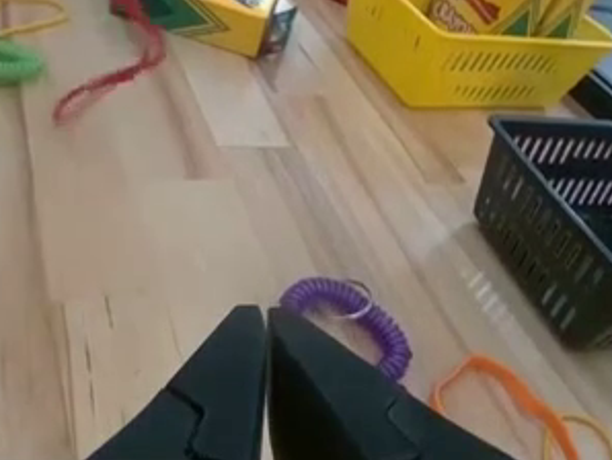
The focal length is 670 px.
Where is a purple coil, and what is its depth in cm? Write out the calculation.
Location: (313, 292)
Opposite edges: (296, 281), (409, 356)
Apparent size = √((409 − 296)² + (356 − 281)²) = 136 px
Physical size ≈ 5.2 cm
Distance = focal length × physical size / apparent size = 670 × 5.2 / 136 = 25.6 cm
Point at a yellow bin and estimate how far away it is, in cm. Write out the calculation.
Location: (446, 70)
Opposite edges: (347, 23), (608, 52)
Apparent size = √((608 − 347)² + (52 − 23)²) = 263 px
Physical size ≈ 16.3 cm
Distance = focal length × physical size / apparent size = 670 × 16.3 / 263 = 41.5 cm
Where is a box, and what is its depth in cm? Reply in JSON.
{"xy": [212, 1], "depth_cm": 40.0}
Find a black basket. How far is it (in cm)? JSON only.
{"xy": [569, 169], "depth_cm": 34.2}
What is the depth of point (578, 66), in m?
0.423
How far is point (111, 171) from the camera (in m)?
0.306
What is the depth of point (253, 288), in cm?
27.1
